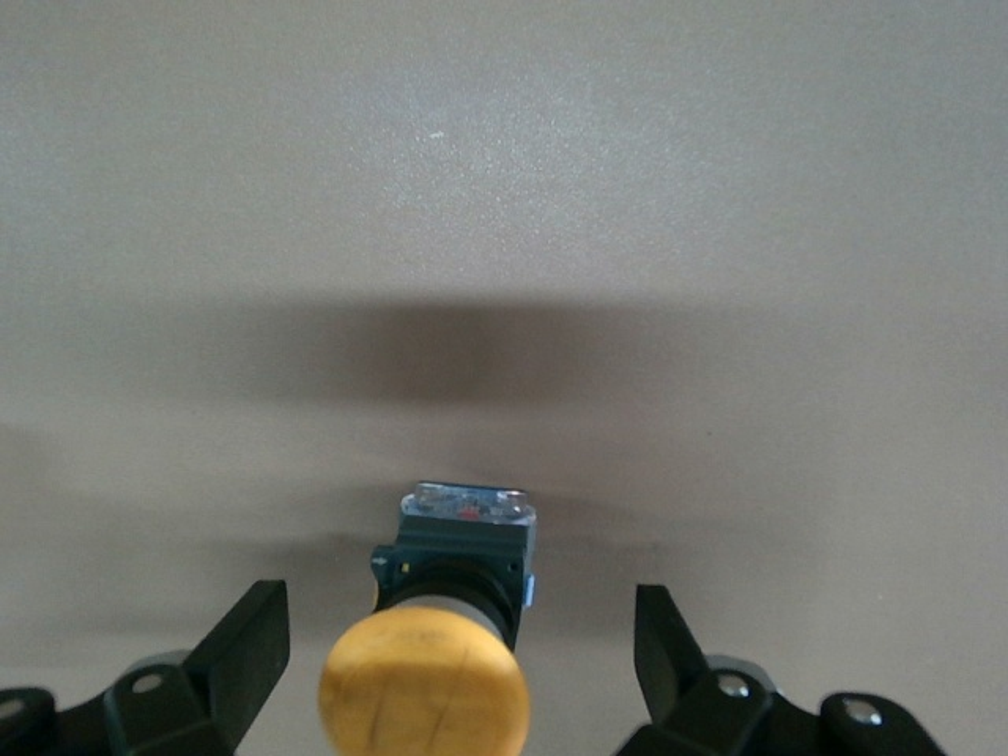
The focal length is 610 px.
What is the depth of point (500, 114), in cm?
16.2
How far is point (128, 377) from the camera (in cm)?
17.6
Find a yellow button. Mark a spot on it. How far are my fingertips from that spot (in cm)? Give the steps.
Where the fingertips would meet: at (467, 602), depth ≈ 16.4 cm
Yellow button: at (421, 681), depth ≈ 10.6 cm
Ahead = object depth − fingertip depth = 10.6 − 16.4 = -5.8 cm
Right of the fingertips ≈ -0.4 cm
Down from the fingertips ≈ -0.7 cm
Distance = √(ahead² + right² + down²) = √((-5.8)² + (-0.4)² + (-0.7)²) = 5.9 cm
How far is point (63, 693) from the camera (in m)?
0.196
